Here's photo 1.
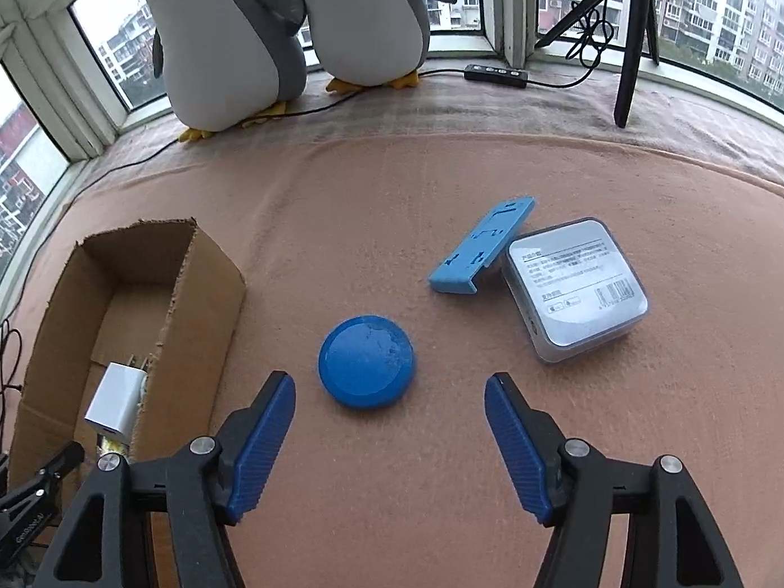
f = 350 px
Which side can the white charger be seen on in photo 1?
left

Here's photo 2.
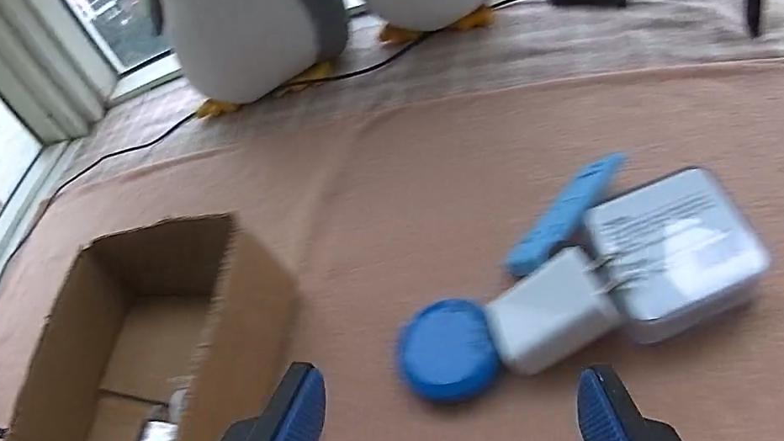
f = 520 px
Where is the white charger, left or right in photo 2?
right

